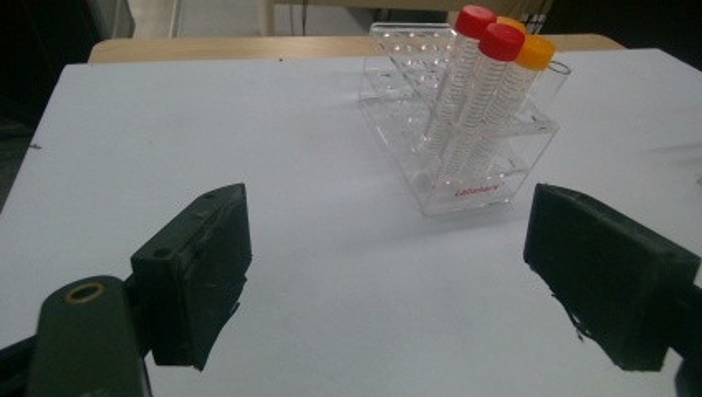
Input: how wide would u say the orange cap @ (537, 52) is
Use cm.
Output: About 1.7 cm, judging by the image.
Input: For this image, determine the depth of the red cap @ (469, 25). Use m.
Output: That's 0.196 m.
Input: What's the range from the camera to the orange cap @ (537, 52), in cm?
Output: About 19.0 cm.
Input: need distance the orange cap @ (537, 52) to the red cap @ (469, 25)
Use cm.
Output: I get 3.9 cm.
